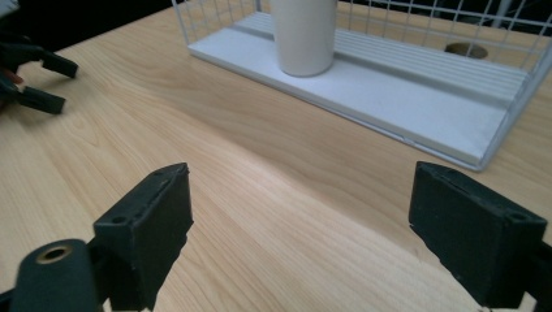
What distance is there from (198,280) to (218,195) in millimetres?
69

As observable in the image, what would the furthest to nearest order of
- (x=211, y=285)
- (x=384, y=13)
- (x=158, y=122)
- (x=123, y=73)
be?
(x=384, y=13) > (x=123, y=73) > (x=158, y=122) > (x=211, y=285)

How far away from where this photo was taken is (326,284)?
0.18 metres

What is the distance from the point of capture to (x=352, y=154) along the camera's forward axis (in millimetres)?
254

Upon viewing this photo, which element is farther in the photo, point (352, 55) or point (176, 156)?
point (352, 55)

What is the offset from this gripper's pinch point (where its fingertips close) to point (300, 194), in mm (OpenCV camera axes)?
(11, 25, 117)

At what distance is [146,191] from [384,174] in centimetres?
20.2

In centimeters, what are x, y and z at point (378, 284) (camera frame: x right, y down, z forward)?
(6.4, 8.0, 17.6)

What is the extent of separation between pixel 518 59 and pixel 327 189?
305mm

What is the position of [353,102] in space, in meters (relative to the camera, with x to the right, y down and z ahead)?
(0.077, -0.053, 0.280)

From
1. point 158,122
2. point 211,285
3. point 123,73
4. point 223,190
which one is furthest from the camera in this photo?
point 123,73

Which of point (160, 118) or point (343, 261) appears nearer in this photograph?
point (343, 261)

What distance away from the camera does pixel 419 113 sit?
0.26 metres

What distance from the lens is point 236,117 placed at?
30.9cm

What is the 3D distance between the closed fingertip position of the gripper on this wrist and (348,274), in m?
0.10

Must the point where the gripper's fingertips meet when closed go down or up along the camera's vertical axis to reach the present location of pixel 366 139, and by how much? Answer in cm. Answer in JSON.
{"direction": "up", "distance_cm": 2.2}

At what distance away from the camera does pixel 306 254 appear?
0.19 metres

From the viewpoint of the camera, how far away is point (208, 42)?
0.42 m

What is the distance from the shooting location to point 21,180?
10.83 inches

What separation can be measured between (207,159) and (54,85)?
1.026 ft

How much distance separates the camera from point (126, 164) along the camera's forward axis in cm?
27.4

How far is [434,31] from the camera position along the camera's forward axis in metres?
0.41

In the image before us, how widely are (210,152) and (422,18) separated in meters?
0.40

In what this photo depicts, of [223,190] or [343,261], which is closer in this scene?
[343,261]

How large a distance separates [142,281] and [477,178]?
24.6cm

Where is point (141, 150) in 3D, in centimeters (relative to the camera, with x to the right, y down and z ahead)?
(-13.6, -0.6, 28.6)

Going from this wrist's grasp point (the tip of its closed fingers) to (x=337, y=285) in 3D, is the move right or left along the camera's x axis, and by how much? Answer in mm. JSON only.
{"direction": "right", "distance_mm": 30}
